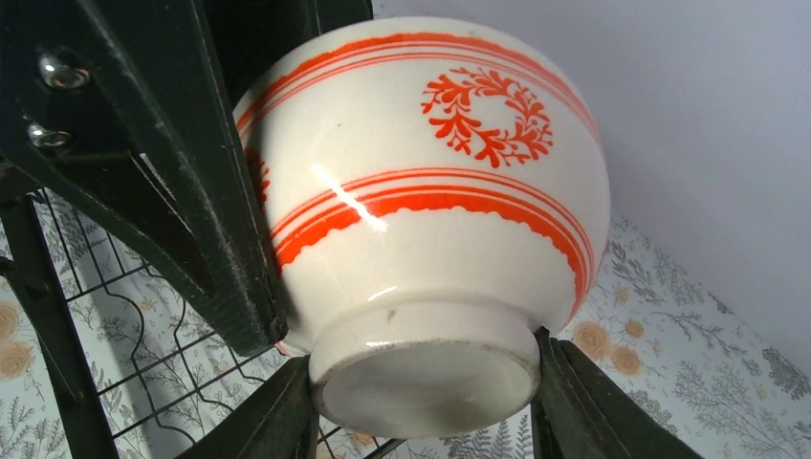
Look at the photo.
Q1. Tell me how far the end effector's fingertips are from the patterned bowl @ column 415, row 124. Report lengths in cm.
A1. 5.7 cm

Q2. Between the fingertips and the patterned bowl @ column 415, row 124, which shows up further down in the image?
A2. the fingertips

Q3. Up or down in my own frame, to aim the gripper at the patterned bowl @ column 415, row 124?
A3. up

